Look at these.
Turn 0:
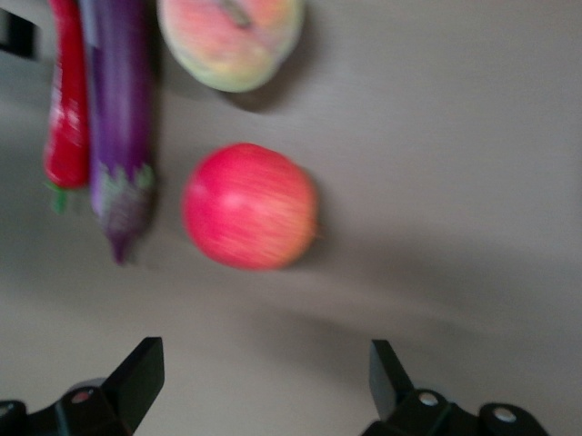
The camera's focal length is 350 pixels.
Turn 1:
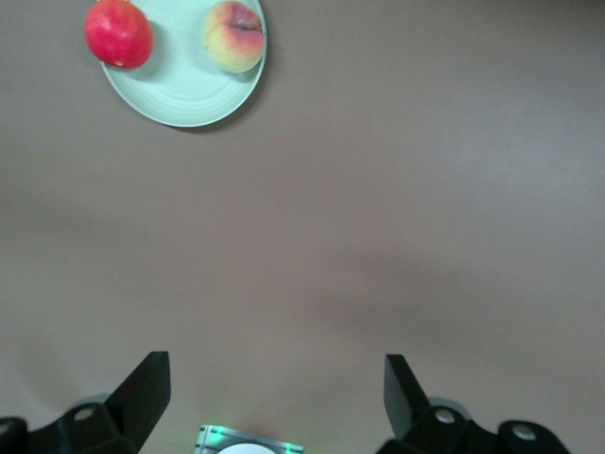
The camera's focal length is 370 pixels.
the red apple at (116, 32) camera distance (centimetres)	43
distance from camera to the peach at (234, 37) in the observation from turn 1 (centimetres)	46
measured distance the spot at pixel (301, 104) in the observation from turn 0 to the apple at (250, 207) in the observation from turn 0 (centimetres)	10
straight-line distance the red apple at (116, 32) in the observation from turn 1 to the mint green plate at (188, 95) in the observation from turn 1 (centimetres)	11
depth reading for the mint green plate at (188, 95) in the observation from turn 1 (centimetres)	52
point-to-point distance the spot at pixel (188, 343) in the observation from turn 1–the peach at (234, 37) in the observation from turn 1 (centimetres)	48
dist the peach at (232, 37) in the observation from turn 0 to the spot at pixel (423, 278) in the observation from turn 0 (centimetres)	20
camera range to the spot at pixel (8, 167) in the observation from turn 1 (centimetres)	55
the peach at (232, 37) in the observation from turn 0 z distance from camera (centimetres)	18
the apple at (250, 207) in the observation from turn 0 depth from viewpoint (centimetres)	19
